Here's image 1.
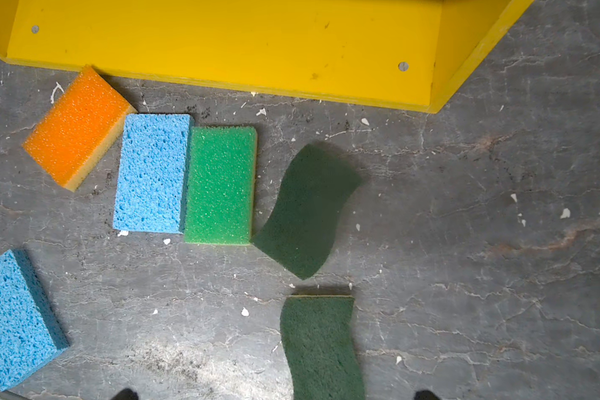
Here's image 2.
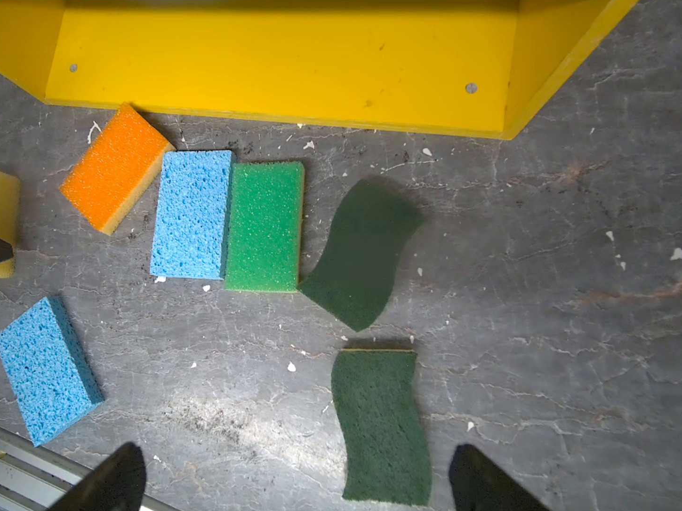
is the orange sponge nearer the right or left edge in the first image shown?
left
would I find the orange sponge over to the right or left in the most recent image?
left
